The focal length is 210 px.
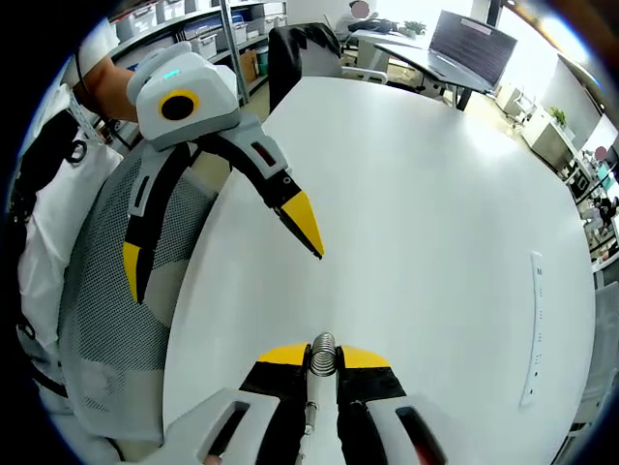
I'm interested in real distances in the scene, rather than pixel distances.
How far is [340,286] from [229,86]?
0.214 metres

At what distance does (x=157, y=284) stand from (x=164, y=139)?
0.210 m

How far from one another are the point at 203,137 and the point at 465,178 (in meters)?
0.394

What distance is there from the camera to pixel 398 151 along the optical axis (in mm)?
307

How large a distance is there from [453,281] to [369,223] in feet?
0.446

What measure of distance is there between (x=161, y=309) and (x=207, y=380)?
0.123 metres

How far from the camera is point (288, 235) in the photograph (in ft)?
0.821

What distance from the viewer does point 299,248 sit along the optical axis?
0.244m

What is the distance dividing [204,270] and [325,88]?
19.13 inches

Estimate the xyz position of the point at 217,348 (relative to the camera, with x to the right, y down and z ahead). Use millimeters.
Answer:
(-120, 118, 199)

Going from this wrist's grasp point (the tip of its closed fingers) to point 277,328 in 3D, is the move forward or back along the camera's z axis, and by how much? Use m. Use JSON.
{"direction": "forward", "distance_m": 0.084}

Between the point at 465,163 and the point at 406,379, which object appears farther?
the point at 465,163

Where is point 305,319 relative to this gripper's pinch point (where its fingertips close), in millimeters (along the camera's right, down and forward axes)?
(-19, 16, 88)

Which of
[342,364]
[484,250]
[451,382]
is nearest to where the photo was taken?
[342,364]

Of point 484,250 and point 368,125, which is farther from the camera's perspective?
point 368,125

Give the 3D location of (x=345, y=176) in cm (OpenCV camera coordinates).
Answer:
(3.8, -10.2, 28.4)

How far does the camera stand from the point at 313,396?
18.0cm

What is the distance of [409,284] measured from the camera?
0.225 metres

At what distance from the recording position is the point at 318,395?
0.180 meters

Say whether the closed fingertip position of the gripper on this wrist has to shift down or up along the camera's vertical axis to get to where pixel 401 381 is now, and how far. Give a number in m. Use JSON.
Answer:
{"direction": "down", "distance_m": 0.089}

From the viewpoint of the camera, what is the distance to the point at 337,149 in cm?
30.7

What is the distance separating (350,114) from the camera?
0.349m

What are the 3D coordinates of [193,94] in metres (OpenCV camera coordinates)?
(-0.075, -0.091, 0.079)

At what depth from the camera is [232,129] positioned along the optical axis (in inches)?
5.06

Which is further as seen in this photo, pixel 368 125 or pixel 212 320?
pixel 368 125

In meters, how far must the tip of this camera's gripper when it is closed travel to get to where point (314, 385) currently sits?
0.105

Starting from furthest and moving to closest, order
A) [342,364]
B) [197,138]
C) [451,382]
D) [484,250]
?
[484,250] → [451,382] → [197,138] → [342,364]
